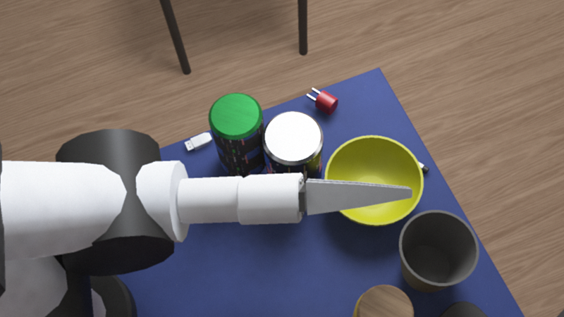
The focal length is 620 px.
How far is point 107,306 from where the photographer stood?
736mm

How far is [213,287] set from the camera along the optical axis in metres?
0.777

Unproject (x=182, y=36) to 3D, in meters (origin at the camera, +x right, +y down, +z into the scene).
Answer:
(-0.328, -0.402, 2.045)

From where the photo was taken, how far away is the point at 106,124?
190.9cm

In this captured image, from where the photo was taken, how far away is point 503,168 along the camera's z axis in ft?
5.870

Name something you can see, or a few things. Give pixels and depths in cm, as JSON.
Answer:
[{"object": "plug", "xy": [324, 101], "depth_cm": 86.0}, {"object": "can", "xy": [238, 134], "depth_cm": 73.3}]

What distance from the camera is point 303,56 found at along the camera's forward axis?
199.1 cm

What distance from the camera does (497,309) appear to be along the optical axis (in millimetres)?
750

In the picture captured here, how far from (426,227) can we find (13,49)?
173.7 centimetres

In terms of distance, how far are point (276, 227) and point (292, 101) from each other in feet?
0.636

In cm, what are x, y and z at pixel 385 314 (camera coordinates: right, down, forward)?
(10.8, 16.3, 64.2)

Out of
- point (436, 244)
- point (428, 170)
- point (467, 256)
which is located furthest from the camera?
point (428, 170)

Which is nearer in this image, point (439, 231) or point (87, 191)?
point (87, 191)

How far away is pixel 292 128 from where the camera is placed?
0.747 m

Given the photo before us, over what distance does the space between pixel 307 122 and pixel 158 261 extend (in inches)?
9.54

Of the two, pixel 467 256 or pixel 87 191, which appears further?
pixel 467 256

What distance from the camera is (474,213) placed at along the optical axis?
1732 mm

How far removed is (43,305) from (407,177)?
466 mm
